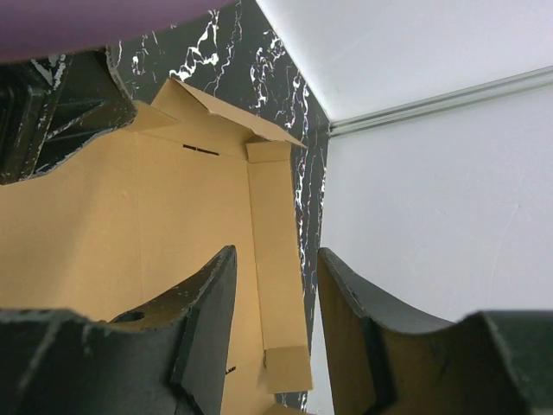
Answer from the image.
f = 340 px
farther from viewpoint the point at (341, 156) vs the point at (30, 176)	the point at (341, 156)
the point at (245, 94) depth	490 millimetres
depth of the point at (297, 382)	424 millimetres
